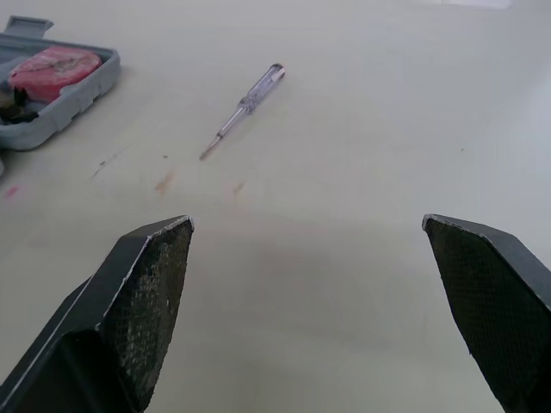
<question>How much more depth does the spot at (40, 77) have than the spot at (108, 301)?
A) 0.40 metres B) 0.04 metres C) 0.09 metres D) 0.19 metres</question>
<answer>D</answer>
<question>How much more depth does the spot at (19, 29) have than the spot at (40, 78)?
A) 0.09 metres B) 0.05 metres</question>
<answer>B</answer>
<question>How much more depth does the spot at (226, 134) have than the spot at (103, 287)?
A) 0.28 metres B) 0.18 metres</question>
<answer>B</answer>
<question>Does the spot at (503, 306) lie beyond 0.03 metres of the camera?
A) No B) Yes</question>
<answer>B</answer>
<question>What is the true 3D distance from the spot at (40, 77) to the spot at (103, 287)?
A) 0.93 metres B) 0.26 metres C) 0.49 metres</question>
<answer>B</answer>
